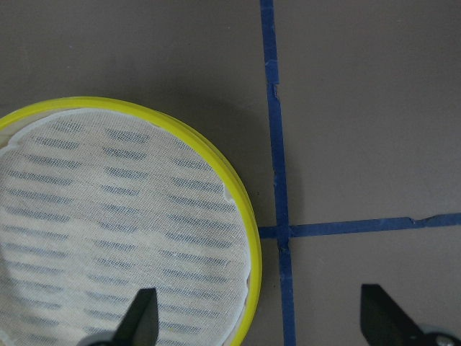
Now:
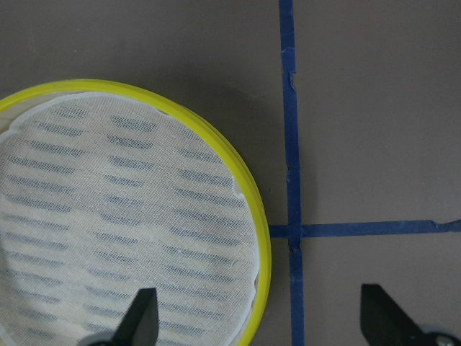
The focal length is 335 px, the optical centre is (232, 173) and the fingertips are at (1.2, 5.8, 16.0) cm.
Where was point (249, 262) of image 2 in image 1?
[241, 263]
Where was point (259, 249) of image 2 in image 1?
[250, 249]
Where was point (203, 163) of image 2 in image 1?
[195, 171]
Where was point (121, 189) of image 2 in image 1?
[117, 198]
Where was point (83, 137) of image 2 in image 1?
[80, 150]
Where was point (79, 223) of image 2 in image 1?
[78, 232]
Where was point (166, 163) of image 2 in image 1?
[160, 172]
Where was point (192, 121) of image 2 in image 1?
[183, 132]
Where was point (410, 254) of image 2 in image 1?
[391, 250]
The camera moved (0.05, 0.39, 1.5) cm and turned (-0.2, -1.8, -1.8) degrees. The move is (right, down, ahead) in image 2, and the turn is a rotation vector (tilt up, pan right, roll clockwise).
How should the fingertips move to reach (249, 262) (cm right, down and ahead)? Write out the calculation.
Same point in image 1: (241, 263)
Lens distortion: small
Corrected for the turn = (241, 263) rotated by (0.2, 1.8, 1.8) degrees = (249, 262)
Parallax in x = 249 - 249 = 0 px, too small to triangulate
Depth by eye: about 23.0 cm
Right of the camera = (x - centre x) * depth / focal length = (249 - 232) * 23.0 / 335 = 1.2 cm
Down from the camera = (y - centre y) * depth / focal length = (262 - 173) * 23.0 / 335 = 6.1 cm
Offset = (right, down, depth) - fingertips = (1.2, 6.1, 23.0) - (1.2, 5.8, 16.0) = (0.0, 0.3, 7.0) cm
Would the fingertips close on that exact spot? no
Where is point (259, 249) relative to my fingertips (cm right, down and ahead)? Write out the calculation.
Same point in image 1: (250, 249)
Lens distortion: small
Corrected for the turn = (250, 249) rotated by (0.2, 1.8, 1.8) degrees = (258, 249)
Parallax in x = 258 - 259 = -1 px, too small to triangulate
Depth by eye: about 19.7 cm
Right of the camera = (x - centre x) * depth / focal length = (259 - 232) * 19.7 / 335 = 1.6 cm
Down from the camera = (y - centre y) * depth / focal length = (249 - 173) * 19.7 / 335 = 4.5 cm
Offset = (right, down, depth) - fingertips = (1.6, 4.5, 19.7) - (1.2, 5.8, 16.0) = (0.4, -1.3, 3.7) cm
Would the fingertips close on that exact spot? no
